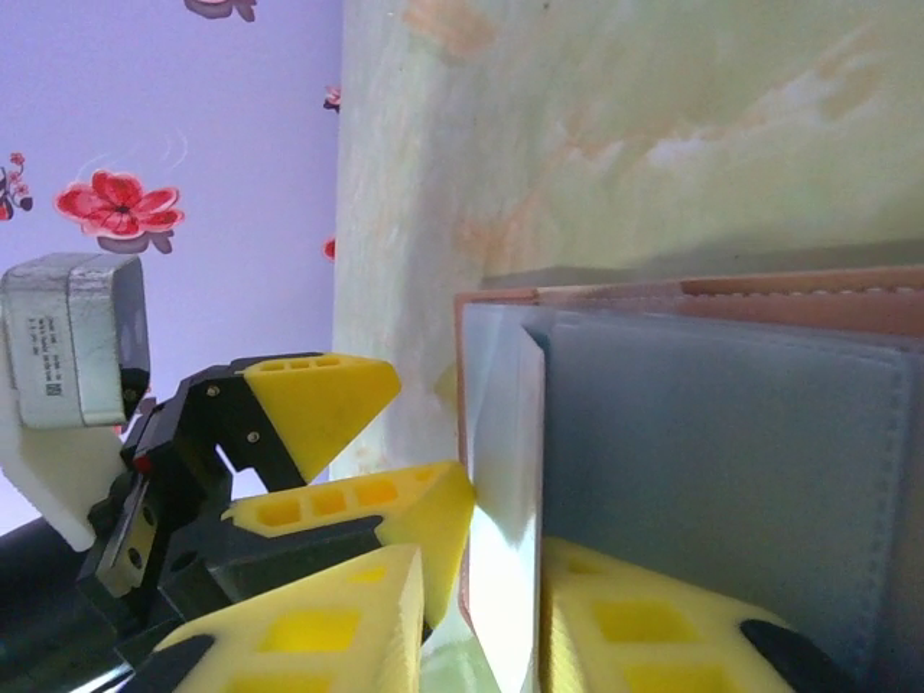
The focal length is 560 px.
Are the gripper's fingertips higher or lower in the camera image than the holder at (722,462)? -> Lower.
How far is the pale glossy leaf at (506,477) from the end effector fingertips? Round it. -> About 2 inches.
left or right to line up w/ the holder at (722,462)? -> Right.
